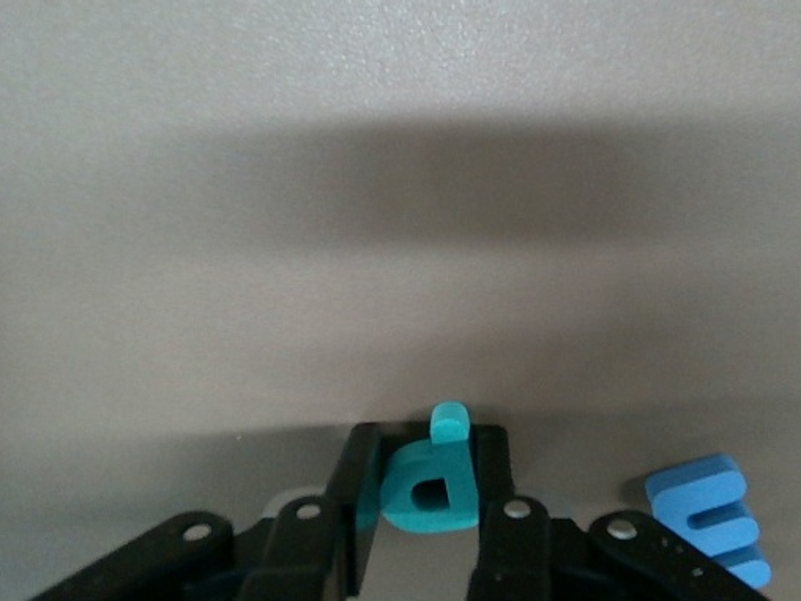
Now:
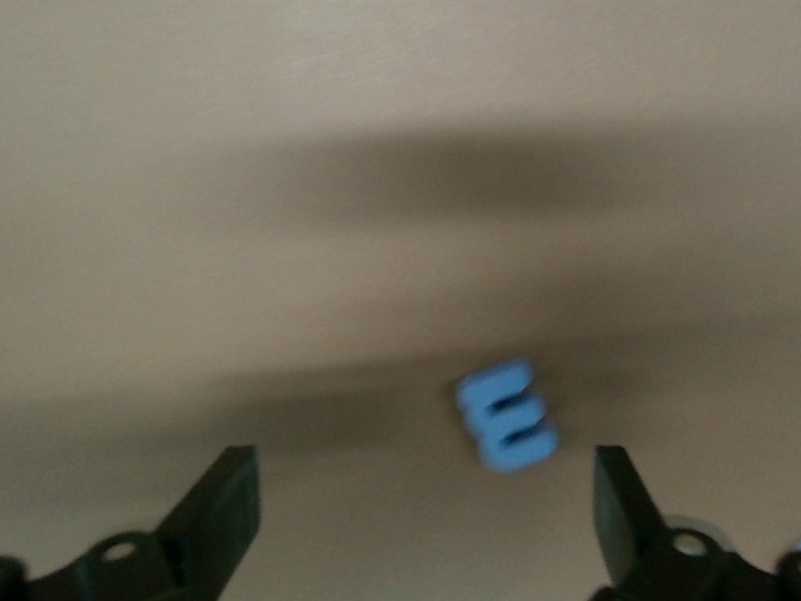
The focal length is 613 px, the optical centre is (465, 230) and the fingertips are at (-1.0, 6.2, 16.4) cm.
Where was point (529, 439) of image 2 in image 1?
[744, 559]
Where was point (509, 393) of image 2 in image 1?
[723, 501]
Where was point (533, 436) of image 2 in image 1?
[749, 556]
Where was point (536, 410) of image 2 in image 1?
[753, 525]
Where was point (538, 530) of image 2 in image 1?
out of view
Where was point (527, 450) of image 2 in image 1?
[748, 572]
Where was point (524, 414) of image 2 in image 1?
[739, 528]
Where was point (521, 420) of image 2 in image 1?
[735, 535]
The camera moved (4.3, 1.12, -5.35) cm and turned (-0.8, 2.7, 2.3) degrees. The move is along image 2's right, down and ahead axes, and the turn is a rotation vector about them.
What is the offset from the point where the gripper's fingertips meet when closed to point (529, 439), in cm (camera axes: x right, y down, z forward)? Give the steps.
Match in image 1: (744, 559)
Lens distortion: small
Without the rotation = (744, 559) rotated by (0.8, -2.7, -2.3) degrees = (720, 531)
Shift in x = 720 - 529 = 191 px
Pixels from centre = 720 - 465 = 255 px
Depth = (focal length * move right - pixels from centre * move ahead) / shift = (613 * 4.3 - 255 * (-5.35)) / 191 = (2635.9 - (-1364.25)) / 191 = 4000.15 / 191 = 20.9 cm
Right of the camera = (x - centre x) * depth / focal length = (529 - 465) * 20.9 / 613 = 2.2 cm
Down from the camera = (y - centre y) * depth / focal length = (439 - 230) * 20.9 / 613 = 7.1 cm
Offset = (right, down, depth) - fingertips = (2.2, 7.1, 20.9) - (-1.0, 6.2, 16.4) = (3.2, 0.9, 4.5) cm
Would closing now pinch that exact spot? no
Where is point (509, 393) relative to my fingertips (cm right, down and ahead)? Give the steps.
Match in image 1: (723, 501)
Lens distortion: small
Without the rotation = (723, 501) rotated by (0.8, -2.7, -2.3) degrees = (698, 476)
Shift in x = 698 - 509 = 189 px
Pixels from centre = 698 - 465 = 233 px
Depth = (focal length * move right - pixels from centre * move ahead) / shift = (613 * 4.3 - 233 * (-5.35)) / 189 = (2635.9 - (-1246.55)) / 189 = 3882.45 / 189 = 20.5 cm
Right of the camera = (x - centre x) * depth / focal length = (509 - 465) * 20.5 / 613 = 1.5 cm
Down from the camera = (y - centre y) * depth / focal length = (393 - 230) * 20.5 / 613 = 5.5 cm
Offset = (right, down, depth) - fingertips = (1.5, 5.5, 20.5) - (-1.0, 6.2, 16.4) = (2.5, -0.7, 4.1) cm
Would closing now pinch that exact spot? no
